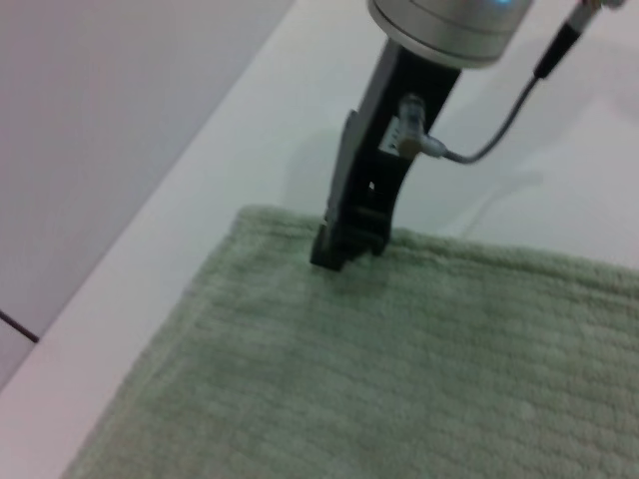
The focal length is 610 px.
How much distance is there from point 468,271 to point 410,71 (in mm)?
125

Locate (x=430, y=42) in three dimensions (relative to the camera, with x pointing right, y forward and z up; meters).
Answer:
(0.039, 0.203, 0.066)

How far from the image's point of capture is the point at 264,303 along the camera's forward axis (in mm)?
351

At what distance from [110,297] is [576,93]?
322 millimetres

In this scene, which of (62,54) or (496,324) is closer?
(496,324)

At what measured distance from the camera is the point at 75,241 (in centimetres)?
41.9

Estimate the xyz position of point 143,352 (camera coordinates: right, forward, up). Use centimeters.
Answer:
(-10.1, 36.5, -6.6)

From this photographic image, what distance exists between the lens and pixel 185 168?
47.1 cm

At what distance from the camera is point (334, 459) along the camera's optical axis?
0.282 metres

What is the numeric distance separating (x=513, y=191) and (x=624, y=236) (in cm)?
6.3

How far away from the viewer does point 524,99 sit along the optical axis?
14.49 inches

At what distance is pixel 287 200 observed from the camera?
15.96 inches

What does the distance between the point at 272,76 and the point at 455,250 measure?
0.839 feet

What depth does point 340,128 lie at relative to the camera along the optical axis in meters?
0.429

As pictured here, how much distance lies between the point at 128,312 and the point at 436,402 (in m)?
0.213

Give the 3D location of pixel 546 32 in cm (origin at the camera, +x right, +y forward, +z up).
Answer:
(15.4, 40.5, 13.8)

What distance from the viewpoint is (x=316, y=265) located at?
1.160 ft

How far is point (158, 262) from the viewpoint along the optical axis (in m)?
0.415

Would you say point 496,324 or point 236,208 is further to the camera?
point 236,208

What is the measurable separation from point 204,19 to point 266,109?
8.0 centimetres
